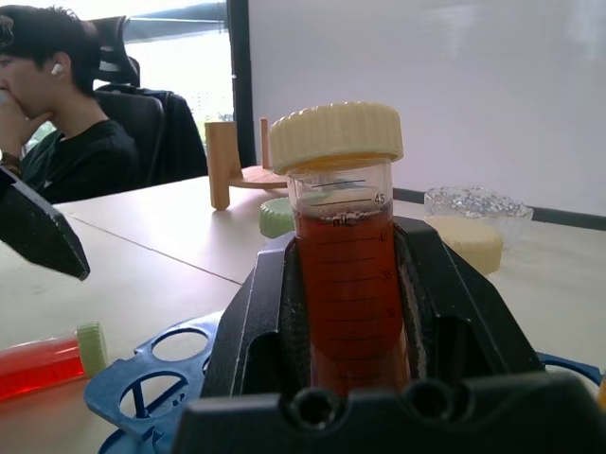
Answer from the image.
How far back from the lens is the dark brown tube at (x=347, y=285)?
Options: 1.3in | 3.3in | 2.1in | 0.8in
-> 3.3in
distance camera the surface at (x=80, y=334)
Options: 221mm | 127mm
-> 221mm
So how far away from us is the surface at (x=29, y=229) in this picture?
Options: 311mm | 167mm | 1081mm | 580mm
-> 167mm
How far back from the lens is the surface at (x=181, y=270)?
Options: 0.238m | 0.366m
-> 0.366m
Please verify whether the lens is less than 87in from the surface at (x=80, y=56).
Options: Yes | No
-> Yes
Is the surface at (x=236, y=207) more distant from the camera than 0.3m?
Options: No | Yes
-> Yes
